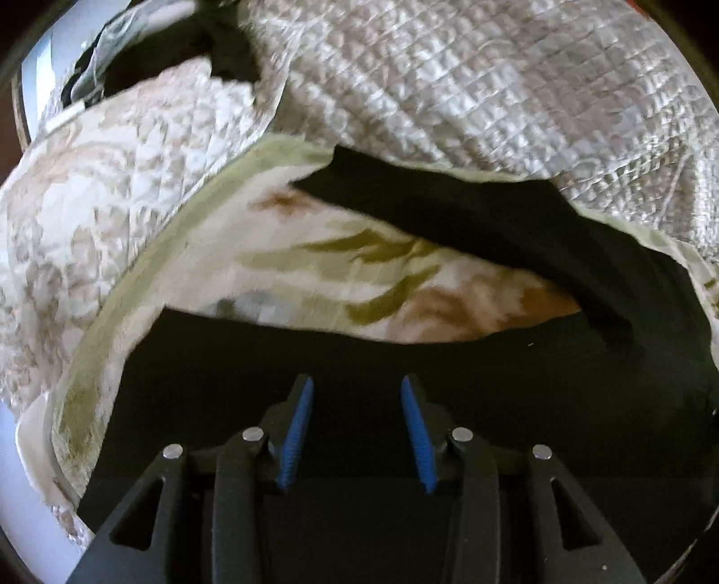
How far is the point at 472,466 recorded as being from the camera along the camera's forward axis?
61 mm

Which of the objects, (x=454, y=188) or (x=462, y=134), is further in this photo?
(x=462, y=134)

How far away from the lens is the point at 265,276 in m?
0.183

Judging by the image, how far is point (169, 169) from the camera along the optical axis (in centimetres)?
20.7

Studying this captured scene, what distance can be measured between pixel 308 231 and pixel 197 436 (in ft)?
0.566

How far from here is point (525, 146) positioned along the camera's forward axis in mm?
310

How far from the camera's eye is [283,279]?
0.183 metres

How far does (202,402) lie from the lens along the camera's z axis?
0.383ft

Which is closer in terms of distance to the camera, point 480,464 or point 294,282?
point 480,464

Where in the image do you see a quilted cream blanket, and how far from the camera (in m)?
(449, 81), 0.280 m

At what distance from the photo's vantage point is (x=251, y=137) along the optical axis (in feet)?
1.043

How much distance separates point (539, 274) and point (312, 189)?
228mm

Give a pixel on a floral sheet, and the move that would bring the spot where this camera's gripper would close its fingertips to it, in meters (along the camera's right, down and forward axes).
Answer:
(359, 274), offset (0.004, -0.059, 0.064)

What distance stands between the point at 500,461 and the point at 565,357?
0.112m

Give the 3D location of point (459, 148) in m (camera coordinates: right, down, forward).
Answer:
(0.154, -0.237, 0.339)

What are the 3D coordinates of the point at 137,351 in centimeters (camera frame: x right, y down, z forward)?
(-13.3, 2.6, 12.9)

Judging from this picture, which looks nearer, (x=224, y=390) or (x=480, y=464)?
(x=480, y=464)

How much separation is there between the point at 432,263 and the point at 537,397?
12.7cm

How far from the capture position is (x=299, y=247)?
0.676 ft
